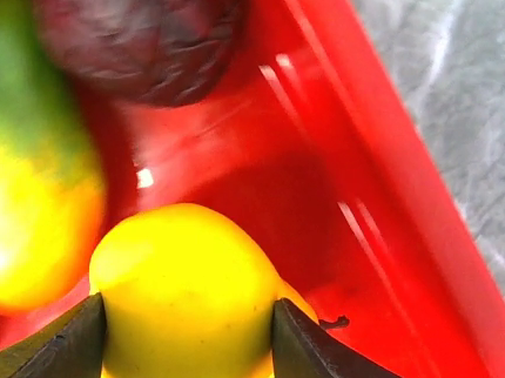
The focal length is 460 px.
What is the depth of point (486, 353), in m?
0.138
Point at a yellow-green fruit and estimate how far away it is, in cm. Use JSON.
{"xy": [188, 288], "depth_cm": 13.1}
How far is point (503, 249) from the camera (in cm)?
20.3
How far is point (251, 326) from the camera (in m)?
0.137
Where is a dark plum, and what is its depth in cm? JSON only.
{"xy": [149, 36], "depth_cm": 14.1}
